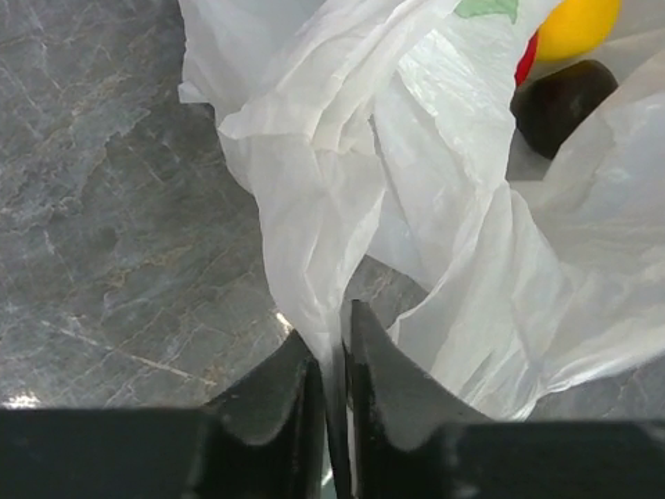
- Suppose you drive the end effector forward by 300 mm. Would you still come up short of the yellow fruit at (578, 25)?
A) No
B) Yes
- A) No
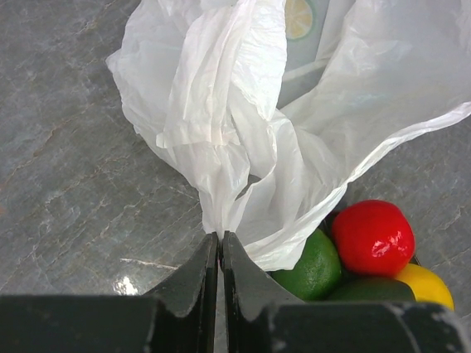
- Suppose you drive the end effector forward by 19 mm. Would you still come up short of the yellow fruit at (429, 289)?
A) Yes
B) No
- A) Yes
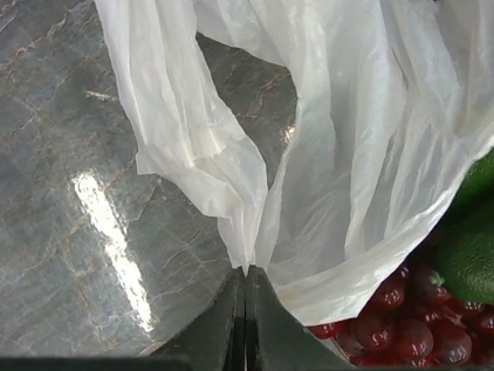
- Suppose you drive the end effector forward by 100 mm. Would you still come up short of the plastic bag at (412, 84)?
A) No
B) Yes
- A) No
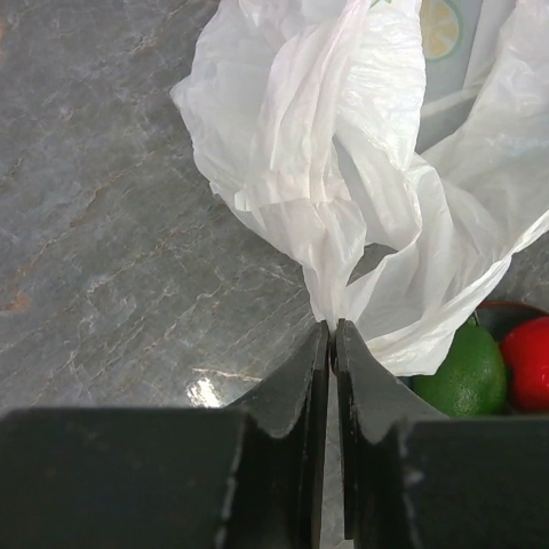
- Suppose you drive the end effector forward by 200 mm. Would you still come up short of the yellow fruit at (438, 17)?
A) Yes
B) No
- A) Yes
